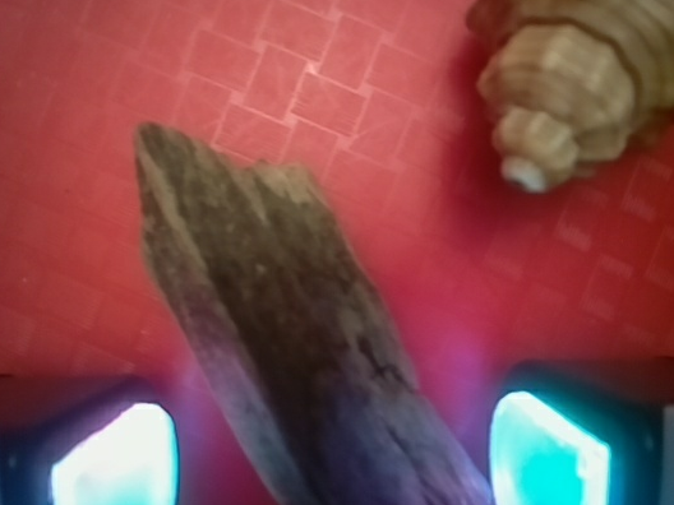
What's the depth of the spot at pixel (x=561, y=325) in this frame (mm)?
Around 99 mm.
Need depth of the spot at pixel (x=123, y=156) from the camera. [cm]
It's roughly 9 cm from the lens.
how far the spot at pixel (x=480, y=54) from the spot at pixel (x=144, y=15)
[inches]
It's about 3 in.
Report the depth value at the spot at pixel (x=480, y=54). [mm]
I'd estimate 97 mm.
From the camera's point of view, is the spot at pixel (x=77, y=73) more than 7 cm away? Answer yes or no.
yes
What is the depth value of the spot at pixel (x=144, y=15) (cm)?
It's roughly 9 cm from the lens.
